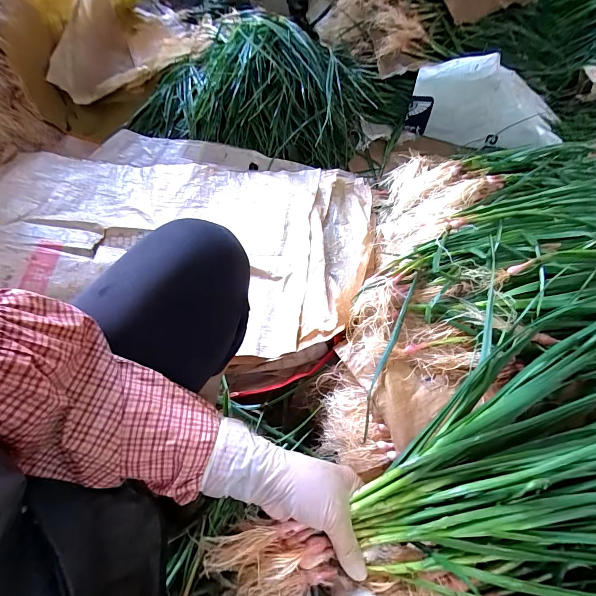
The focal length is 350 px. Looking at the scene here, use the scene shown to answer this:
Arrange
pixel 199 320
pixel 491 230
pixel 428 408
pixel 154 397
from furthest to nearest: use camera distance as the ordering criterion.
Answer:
pixel 491 230
pixel 428 408
pixel 199 320
pixel 154 397

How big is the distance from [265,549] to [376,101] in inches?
45.80

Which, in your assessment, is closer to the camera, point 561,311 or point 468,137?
point 561,311

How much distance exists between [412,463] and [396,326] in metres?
0.202

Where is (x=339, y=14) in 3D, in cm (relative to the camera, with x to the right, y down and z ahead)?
(15.0, -101.7, 124.3)

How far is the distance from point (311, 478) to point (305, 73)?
104.0cm

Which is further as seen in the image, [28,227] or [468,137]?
[468,137]

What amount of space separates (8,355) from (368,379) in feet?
1.319

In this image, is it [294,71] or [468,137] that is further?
[468,137]

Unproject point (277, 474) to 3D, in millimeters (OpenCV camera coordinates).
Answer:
(-19, 157, 307)

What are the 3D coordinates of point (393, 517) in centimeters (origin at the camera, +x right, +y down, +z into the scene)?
(9.3, 21.4, 33.7)

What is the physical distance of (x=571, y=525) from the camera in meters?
0.334

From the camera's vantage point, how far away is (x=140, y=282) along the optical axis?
13.57 inches

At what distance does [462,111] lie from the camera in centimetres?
107.1

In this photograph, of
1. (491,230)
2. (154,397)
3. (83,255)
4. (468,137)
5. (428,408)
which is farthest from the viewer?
(468,137)

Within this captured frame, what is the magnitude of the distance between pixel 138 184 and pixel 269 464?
32.39 inches

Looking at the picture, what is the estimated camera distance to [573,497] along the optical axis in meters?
0.339

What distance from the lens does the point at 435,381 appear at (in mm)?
490

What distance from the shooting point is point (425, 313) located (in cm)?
52.4

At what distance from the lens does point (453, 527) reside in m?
0.325

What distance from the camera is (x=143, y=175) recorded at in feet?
2.966

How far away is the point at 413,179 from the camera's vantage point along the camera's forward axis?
0.769m

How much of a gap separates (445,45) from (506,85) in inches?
10.41
